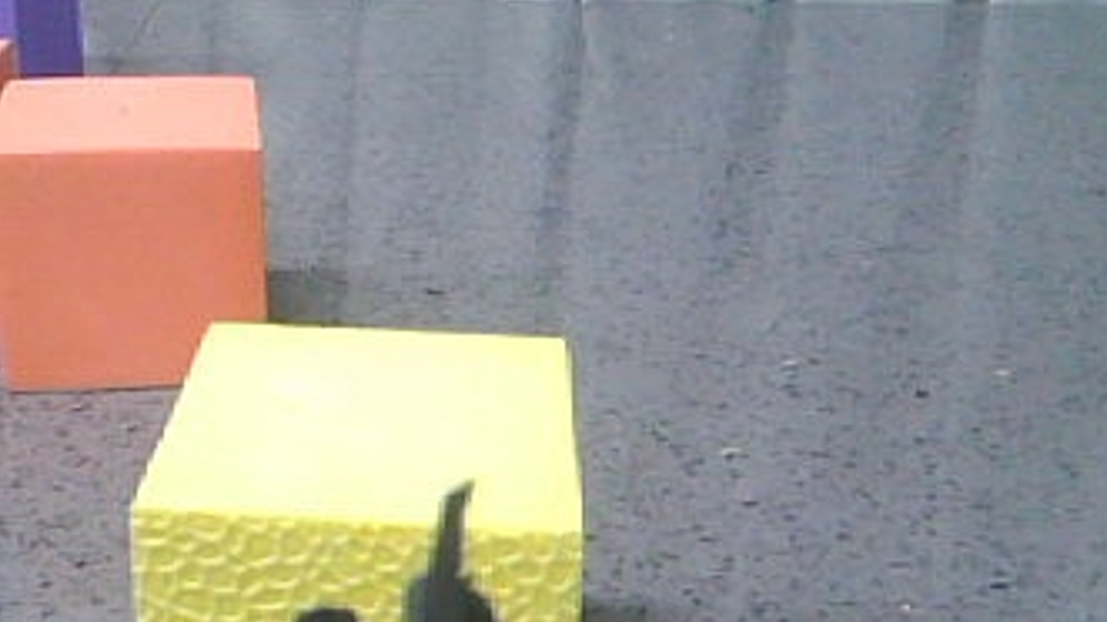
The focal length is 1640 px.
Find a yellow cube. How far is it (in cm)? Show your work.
Location: (312, 449)
Edge pixels: (137, 594), (578, 574)
Size in pixels = √((578 - 137)² + (594 - 574)²) = 441 px
Physical size ≈ 5.9 cm
Depth = focal length × physical size / size in pixels = 1640 × 5.9 / 441 = 21.9 cm
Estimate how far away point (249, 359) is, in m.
0.261
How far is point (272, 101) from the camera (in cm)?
61.1
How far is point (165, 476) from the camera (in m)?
0.225
